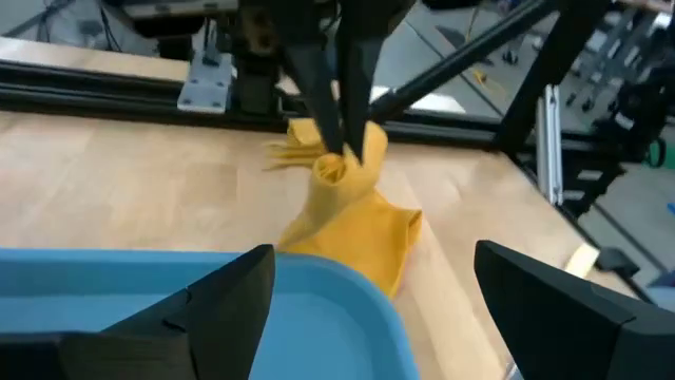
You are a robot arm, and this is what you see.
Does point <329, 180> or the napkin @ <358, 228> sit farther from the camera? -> The napkin @ <358, 228>.
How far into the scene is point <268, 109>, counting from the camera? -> 38.6 centimeters.
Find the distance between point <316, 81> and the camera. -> 14.3 centimeters.
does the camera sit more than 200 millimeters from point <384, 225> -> Yep.
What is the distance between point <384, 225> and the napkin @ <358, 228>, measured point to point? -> 2.4 centimeters.
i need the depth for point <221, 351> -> 7.1 centimeters.
